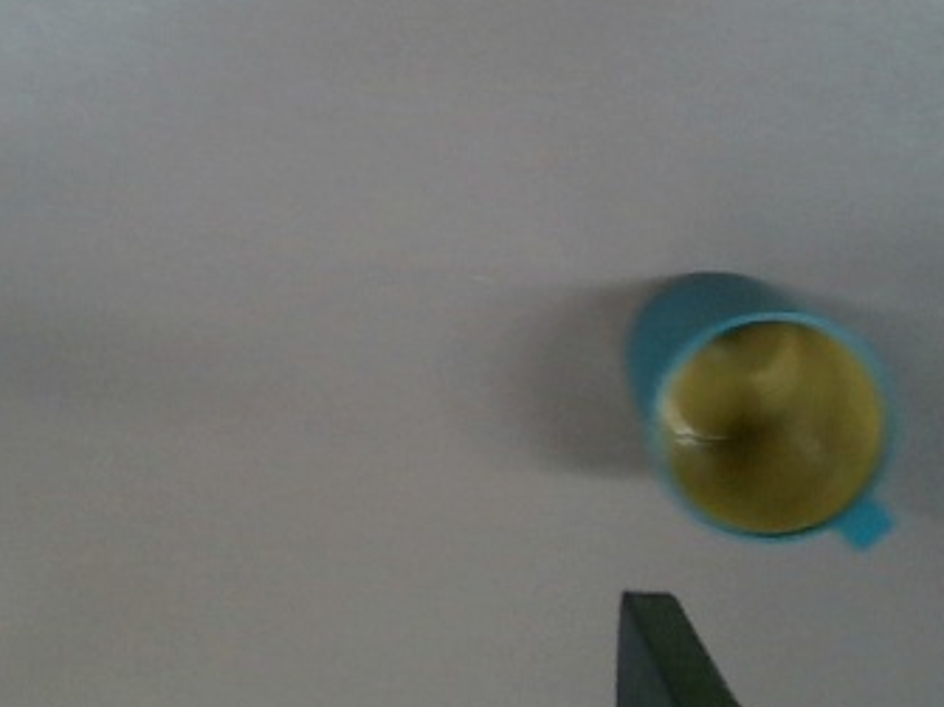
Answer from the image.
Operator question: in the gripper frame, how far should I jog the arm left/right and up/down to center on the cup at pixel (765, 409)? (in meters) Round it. 0.18 m to the right, then 0.03 m down
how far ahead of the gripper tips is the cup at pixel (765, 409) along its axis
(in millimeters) 290 mm
